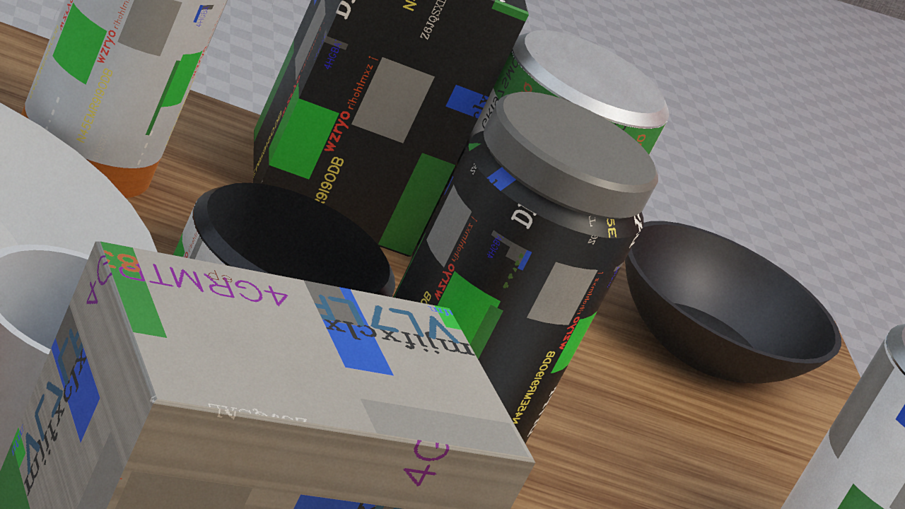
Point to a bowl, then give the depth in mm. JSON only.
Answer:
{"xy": [726, 306], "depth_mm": 1047}

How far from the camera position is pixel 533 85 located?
0.913 m

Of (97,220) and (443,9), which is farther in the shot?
(443,9)

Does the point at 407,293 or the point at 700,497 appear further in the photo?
the point at 700,497

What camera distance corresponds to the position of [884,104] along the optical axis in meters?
3.657

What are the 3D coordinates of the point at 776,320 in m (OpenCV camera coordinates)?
(0.153, 0.031, 1.041)

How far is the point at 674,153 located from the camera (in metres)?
3.048

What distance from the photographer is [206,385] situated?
0.492 m

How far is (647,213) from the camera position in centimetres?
282.0

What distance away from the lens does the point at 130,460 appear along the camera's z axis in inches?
19.10

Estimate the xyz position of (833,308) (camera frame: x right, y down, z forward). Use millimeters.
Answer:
(487, 69, 2816)

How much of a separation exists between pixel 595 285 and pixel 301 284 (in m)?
0.273

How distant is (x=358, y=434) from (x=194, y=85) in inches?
82.54

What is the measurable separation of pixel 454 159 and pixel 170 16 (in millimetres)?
150

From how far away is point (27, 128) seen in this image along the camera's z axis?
2.876 feet

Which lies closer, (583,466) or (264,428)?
(264,428)

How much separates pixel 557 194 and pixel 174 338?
0.986 feet

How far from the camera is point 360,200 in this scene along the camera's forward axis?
3.128 ft
